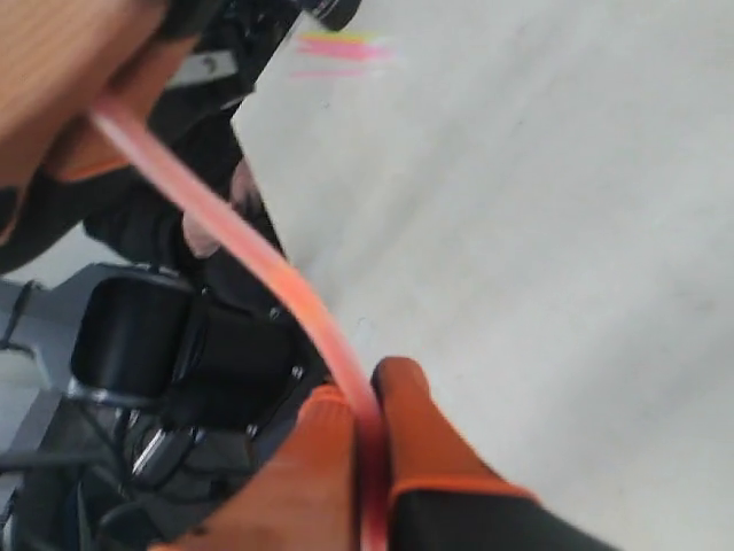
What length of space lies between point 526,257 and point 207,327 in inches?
9.94

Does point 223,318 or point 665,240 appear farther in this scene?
point 223,318

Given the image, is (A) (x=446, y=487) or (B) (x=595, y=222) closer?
(A) (x=446, y=487)

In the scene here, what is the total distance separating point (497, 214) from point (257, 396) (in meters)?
0.255

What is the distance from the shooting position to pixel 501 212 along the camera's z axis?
0.407 metres

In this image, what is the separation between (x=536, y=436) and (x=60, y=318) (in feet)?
1.147

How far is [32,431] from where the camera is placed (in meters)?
3.387

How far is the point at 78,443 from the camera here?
10.290 ft

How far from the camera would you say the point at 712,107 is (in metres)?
0.321

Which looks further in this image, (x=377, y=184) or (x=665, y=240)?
(x=377, y=184)

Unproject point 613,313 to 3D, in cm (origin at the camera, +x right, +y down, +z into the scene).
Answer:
(14.0, 3.5, 32.2)

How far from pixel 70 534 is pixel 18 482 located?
0.571 m

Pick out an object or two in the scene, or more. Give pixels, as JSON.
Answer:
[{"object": "stick", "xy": [275, 269]}]

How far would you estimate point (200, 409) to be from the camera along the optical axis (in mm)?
466

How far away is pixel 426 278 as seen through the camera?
441mm

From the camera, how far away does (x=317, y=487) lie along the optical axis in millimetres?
72

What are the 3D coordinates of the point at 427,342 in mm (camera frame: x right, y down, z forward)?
(46, 67, 417)

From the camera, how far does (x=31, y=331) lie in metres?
0.429
